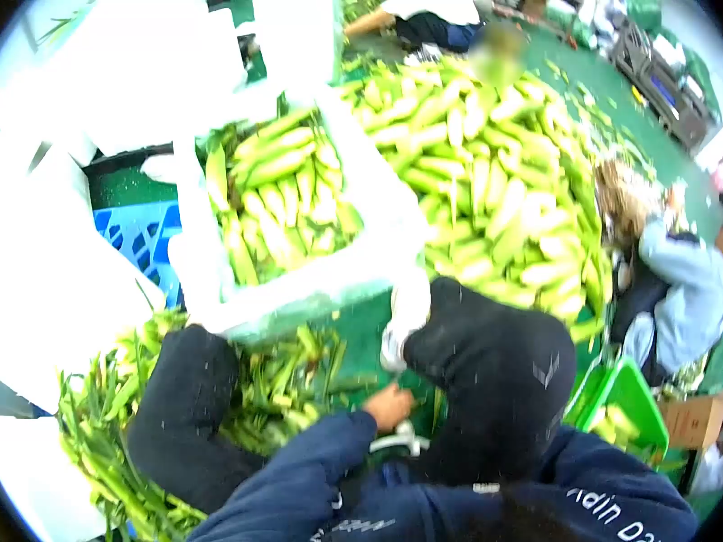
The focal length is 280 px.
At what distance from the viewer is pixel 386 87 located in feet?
3.347

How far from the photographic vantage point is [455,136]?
0.723 meters

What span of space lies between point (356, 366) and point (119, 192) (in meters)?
1.259

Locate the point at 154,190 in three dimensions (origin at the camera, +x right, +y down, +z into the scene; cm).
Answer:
(-83.9, -32.0, 85.5)

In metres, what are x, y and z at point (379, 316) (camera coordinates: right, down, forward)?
(0.051, 0.130, 0.776)

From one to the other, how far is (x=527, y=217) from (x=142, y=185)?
1422mm

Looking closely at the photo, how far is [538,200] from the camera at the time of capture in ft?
2.145

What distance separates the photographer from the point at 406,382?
708mm

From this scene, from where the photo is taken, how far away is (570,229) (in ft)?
2.314

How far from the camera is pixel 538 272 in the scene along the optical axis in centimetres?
62.8

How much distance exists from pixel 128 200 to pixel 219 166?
675mm

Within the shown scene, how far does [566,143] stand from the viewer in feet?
2.265

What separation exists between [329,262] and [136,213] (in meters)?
0.685

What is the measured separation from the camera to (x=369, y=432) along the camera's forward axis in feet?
1.438

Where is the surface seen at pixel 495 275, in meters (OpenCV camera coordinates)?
(0.367, 0.012, 0.701)

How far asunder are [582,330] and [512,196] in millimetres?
600

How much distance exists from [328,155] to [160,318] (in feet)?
2.038

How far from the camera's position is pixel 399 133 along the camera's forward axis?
80.5 cm
